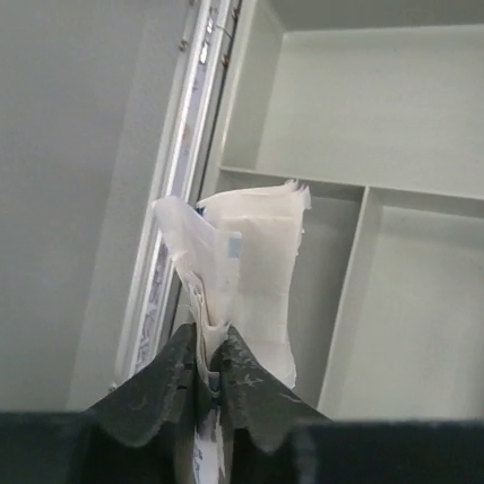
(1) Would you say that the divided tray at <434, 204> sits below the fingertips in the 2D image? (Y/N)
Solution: N.
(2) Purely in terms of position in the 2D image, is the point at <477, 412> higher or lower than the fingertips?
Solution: Lower.
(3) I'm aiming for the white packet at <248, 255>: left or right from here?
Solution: Right.
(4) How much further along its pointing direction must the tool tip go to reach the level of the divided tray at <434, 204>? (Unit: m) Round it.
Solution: About 0.06 m.
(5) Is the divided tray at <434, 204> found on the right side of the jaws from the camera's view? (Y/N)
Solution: Y.
